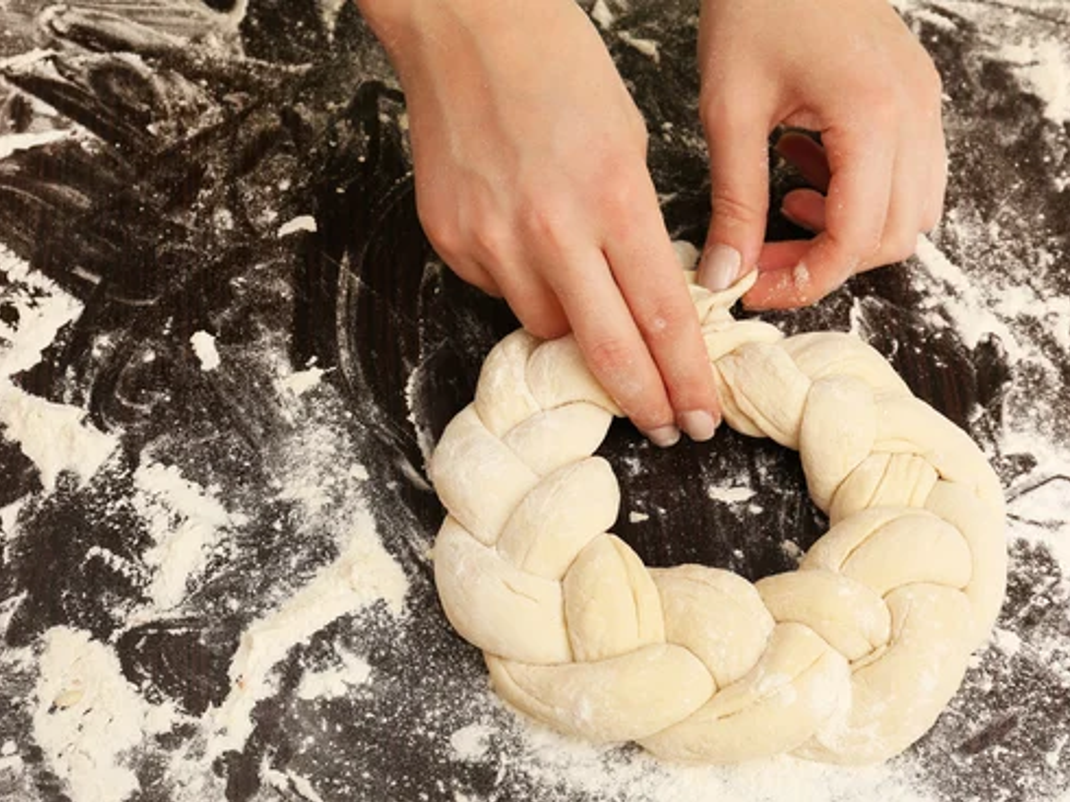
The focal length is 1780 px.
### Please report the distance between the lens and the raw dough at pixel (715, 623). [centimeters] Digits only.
61.9

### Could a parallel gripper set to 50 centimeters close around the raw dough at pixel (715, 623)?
yes

